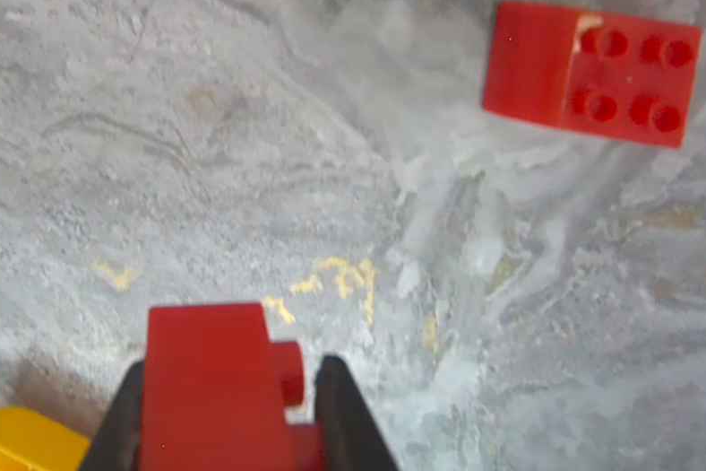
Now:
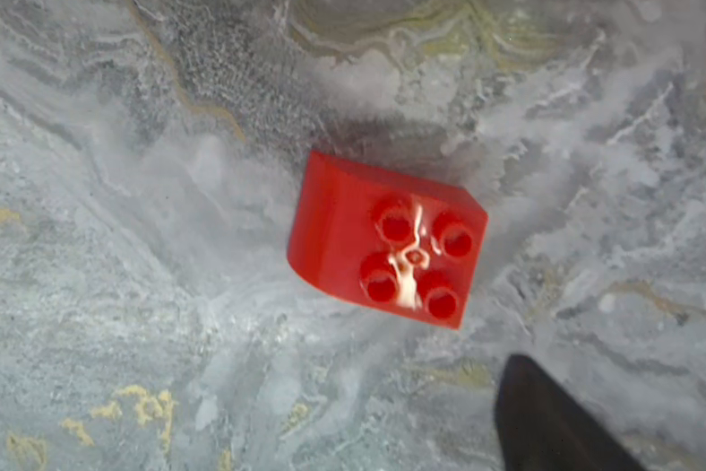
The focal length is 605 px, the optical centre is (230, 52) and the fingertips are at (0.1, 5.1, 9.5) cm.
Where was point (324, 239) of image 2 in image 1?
[532, 73]
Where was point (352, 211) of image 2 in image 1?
[560, 40]
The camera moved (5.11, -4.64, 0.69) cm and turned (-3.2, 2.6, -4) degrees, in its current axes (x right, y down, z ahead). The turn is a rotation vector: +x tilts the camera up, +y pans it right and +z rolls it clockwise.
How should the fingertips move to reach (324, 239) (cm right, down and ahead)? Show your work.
In image 1: (532, 73)
Lens distortion: small
Corrected for the turn = (532, 73) rotated by (3.2, -2.6, 4) degrees = (497, 59)
Shift in y = 59 - 239 = -180 px
Pixels from centre = 59 - 52 = 7 px
Depth = (focal length · move down - pixels from centre · move ahead) / shift = (605 · (-4.64) - 7 · 0.69) / (-180) = (-2807.2 - 4.83) / (-180) = -2812.03 / (-180) = 15.6 cm
Right of the camera ≈ 2.4 cm
Down from the camera ≈ 4.5 cm
From the fingertips = (right, down, depth) - fingertips = (2.4, 4.5, 15.6) - (0.1, 5.1, 9.5) = (2.3, -0.6, 6.1) cm
Is that point where the fingertips would close? no
